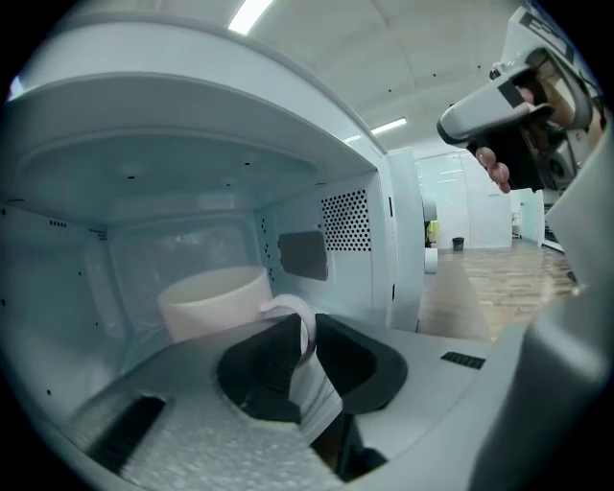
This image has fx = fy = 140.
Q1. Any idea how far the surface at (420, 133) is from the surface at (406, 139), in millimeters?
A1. 457 mm

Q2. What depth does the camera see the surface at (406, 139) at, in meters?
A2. 2.887 m

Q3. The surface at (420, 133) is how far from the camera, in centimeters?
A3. 267.0 cm

